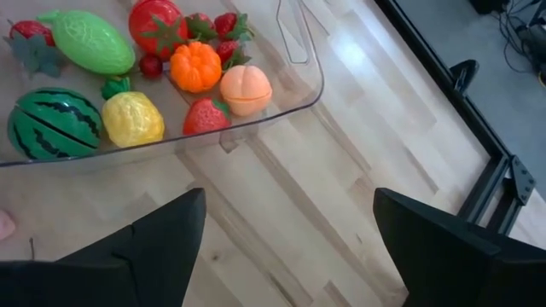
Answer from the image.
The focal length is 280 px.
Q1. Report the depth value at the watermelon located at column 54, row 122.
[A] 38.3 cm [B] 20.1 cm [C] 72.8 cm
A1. [B]

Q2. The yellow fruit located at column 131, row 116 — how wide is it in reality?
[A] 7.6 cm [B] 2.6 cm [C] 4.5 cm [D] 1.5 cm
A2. [C]

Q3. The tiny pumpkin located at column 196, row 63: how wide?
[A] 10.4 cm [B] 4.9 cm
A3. [B]

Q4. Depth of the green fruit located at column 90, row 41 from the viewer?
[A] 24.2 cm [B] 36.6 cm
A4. [A]

